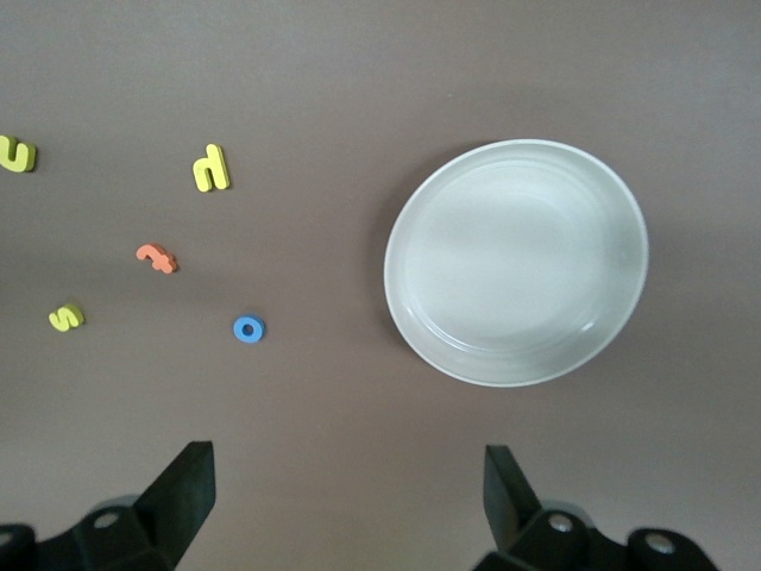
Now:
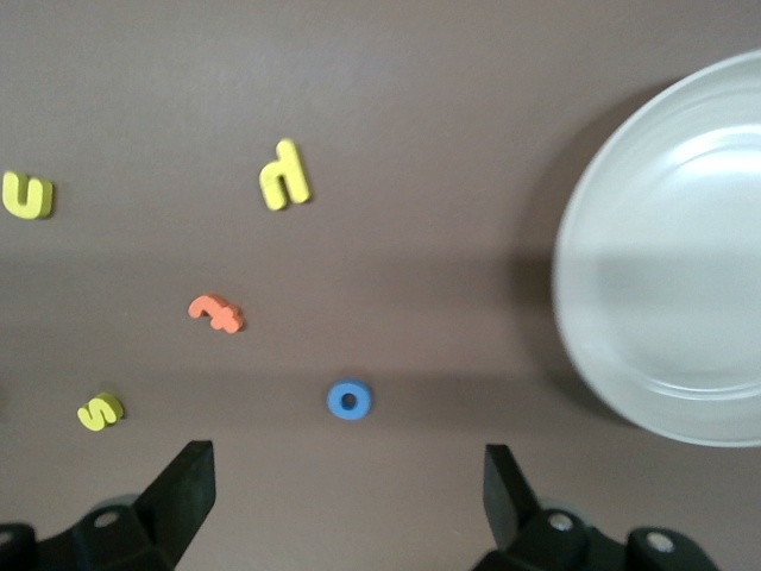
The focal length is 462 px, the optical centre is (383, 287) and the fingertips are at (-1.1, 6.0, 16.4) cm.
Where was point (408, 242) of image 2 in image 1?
[297, 225]
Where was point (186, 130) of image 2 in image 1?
[140, 124]
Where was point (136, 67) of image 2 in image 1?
[105, 71]
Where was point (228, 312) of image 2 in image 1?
[165, 258]
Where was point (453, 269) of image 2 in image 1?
[327, 247]
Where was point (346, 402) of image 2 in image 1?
[246, 330]
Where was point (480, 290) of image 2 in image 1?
[344, 263]
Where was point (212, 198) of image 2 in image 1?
[157, 176]
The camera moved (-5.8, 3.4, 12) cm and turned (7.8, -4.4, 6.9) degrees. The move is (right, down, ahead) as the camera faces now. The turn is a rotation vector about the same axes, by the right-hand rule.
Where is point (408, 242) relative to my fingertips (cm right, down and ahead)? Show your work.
Match in image 1: (297, 225)
Lens distortion: small
With the camera's turn undone = (297, 225) rotated by (-7.8, 4.4, -6.9) degrees = (331, 297)
Shift in x = 331 - 408 = -77 px
Pixels from centre = 331 - 383 = -52 px
Depth = (focal length * move right - pixels from centre * move ahead) / shift = (462 * (-5.8) - (-52) * 12) / (-77) = (-2679.6 - (-624)) / (-77) = -2055.6 / (-77) = 26.7 cm
Right of the camera = (x - centre x) * depth / focal length = (408 - 383) * 26.7 / 462 = 1.4 cm
Down from the camera = (y - centre y) * depth / focal length = (242 - 287) * 26.7 / 462 = -2.6 cm
From the fingertips = (right, down, depth) - fingertips = (1.4, -2.6, 26.7) - (-1.1, 6.0, 16.4) = (2.5, -8.6, 10.3) cm
If I closed now, would that point be between the fingertips? no
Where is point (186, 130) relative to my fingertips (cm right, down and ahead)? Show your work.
Match in image 1: (140, 124)
Lens distortion: small
With the camera's turn undone = (140, 124) rotated by (-7.8, 4.4, -6.9) degrees = (178, 222)
Shift in y = 222 - 130 = 92 px
Pixels from centre = 222 - 287 = -65 px
Depth = (focal length * move down - pixels from centre * move ahead) / shift = (462 * 3.4 - (-65) * 12) / 92 = (1570.8 - (-780)) / 92 = 2350.8 / 92 = 25.6 cm
Right of the camera ~ -11.0 cm
Down from the camera ~ -8.8 cm
From the fingertips = (right, down, depth) - fingertips = (-11.0, -8.8, 25.6) - (-1.1, 6.0, 16.4) = (-9.9, -14.8, 9.2) cm
If I closed now, would that point be between the fingertips? no
